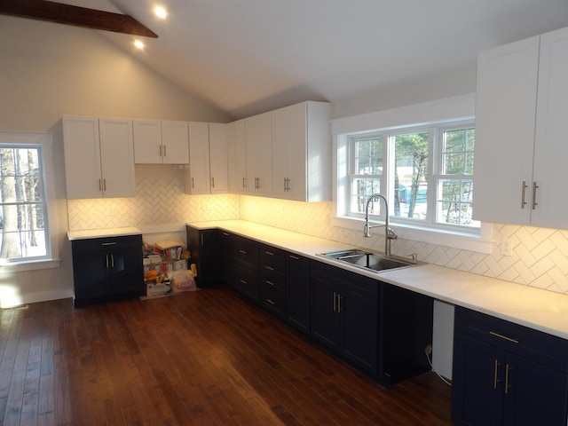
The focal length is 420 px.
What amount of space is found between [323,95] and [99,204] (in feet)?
10.8

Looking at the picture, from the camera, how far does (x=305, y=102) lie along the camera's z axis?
4.16m

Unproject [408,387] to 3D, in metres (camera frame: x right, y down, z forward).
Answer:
(0.92, 1.29, 3.06)

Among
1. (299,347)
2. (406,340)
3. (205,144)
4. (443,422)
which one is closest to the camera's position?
(443,422)

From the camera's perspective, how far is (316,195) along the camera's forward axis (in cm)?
429

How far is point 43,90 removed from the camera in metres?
5.09

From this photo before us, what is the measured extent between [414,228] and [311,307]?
1.14m

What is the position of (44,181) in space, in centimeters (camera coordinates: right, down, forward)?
(-299, -39, 520)

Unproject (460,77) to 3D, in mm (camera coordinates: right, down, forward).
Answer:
(1255, -964, 2957)

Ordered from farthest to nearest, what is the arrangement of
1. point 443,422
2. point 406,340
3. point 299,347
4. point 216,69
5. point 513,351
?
point 216,69, point 299,347, point 406,340, point 443,422, point 513,351

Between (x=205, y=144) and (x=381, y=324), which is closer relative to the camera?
(x=381, y=324)

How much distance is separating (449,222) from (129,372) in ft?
9.33

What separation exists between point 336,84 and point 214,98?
237cm

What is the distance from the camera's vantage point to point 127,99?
18.2 ft

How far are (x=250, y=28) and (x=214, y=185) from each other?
2.62 meters

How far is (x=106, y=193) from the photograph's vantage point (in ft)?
17.1

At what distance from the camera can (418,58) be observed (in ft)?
10.0

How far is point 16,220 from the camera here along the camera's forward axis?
17.1 ft

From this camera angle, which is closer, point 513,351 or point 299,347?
point 513,351

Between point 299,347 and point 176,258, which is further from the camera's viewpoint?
point 176,258

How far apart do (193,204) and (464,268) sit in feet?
13.4

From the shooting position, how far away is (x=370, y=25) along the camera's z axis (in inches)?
116

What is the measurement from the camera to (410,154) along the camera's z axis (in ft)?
11.8
